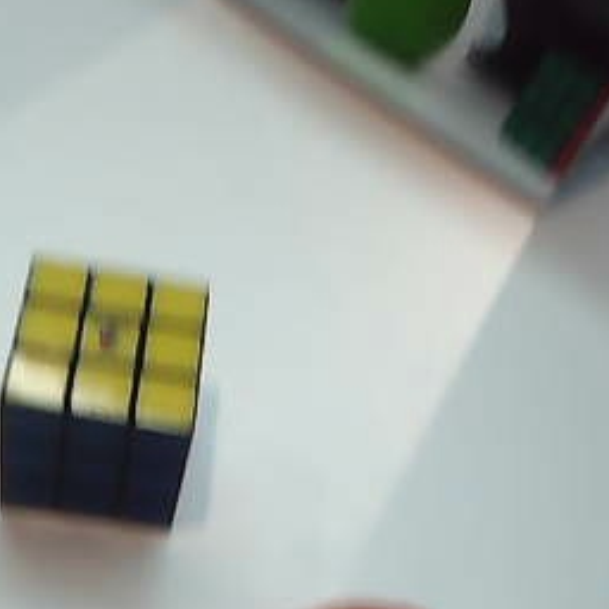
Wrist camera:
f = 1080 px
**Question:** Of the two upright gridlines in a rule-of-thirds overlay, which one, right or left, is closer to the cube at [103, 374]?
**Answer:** left

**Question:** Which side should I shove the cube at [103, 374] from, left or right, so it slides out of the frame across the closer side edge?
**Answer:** right

